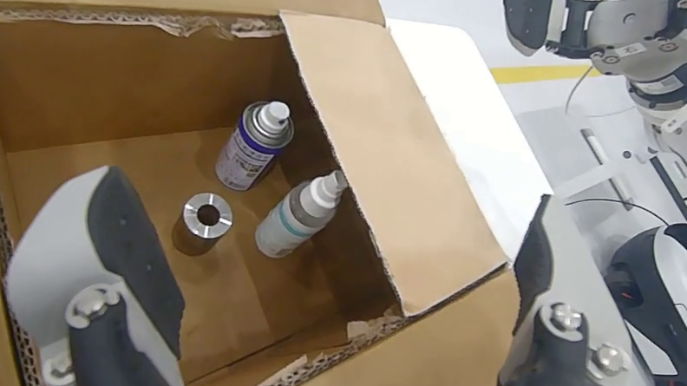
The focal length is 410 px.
**Question:** Determine the physical width of the purple-labelled spray can at pixel <251, 146>. Answer in a sentence.
**Answer:** The span of the purple-labelled spray can at pixel <251, 146> from edge to edge is 1.6 in.

**Question:** How far does the white spray bottle at pixel <291, 219> sit from the short steel cylinder at pixel <202, 225>? Answer in a sentence.
**Answer:** The short steel cylinder at pixel <202, 225> and the white spray bottle at pixel <291, 219> sit about 2.8 in from each other.

**Question:** Estimate depth: the short steel cylinder at pixel <202, 225>. Answer in a sentence.
**Answer:** The short steel cylinder at pixel <202, 225> appears at a camera distance of 12.7 in.

